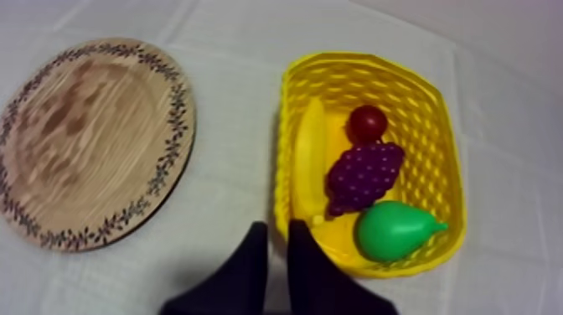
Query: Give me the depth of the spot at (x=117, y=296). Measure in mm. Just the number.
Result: 281
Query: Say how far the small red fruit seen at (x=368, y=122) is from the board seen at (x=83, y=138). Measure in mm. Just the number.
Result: 347
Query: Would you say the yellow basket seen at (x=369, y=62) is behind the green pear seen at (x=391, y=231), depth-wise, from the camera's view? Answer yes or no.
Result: Yes.
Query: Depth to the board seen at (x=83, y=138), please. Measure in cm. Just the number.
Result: 34.5
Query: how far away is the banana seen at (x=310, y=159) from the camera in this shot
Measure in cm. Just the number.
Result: 32.6
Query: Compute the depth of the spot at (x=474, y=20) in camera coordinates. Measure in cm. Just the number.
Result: 48.2
